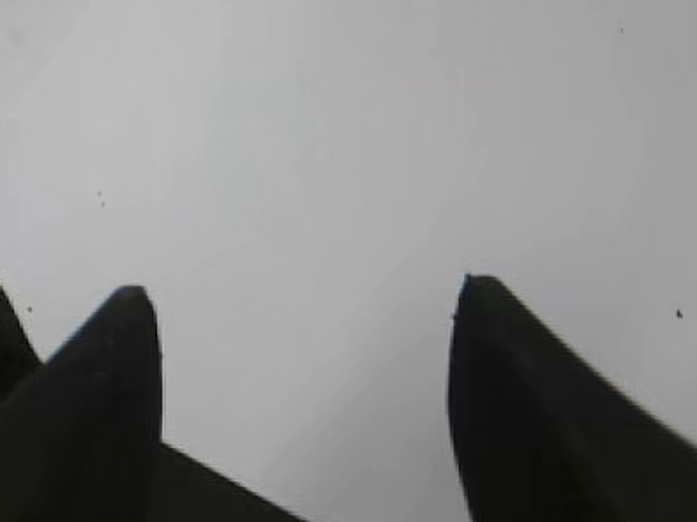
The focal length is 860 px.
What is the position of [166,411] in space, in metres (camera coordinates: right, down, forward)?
(-0.064, 0.053, 0.312)

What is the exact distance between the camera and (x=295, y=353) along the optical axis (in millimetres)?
321

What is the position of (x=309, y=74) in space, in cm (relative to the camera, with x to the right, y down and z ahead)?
(-1.5, -7.2, 32.7)

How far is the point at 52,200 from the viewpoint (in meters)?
0.310

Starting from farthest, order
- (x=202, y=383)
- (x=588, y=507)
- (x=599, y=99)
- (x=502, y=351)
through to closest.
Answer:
(x=599, y=99) → (x=202, y=383) → (x=502, y=351) → (x=588, y=507)

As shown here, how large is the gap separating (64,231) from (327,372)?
0.108 metres

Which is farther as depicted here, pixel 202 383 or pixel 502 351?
pixel 202 383

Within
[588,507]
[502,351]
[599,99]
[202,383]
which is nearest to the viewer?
[588,507]

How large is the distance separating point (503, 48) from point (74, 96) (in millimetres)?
167

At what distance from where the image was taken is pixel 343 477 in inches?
12.63

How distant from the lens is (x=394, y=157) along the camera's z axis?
33.1cm

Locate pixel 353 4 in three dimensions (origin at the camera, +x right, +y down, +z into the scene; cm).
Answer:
(0.2, -10.1, 33.2)

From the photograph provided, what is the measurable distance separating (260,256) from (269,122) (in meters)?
0.051

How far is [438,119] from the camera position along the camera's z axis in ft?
1.098

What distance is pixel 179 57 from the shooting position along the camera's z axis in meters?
0.320

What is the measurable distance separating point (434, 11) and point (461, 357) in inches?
9.74

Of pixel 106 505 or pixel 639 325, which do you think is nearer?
pixel 106 505

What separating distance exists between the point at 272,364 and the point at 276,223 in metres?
0.051

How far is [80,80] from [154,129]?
33mm

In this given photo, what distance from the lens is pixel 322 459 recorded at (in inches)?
12.60

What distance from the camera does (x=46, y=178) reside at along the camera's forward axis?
31.0 centimetres

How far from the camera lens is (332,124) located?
328 mm

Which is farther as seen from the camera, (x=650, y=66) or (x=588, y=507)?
(x=650, y=66)
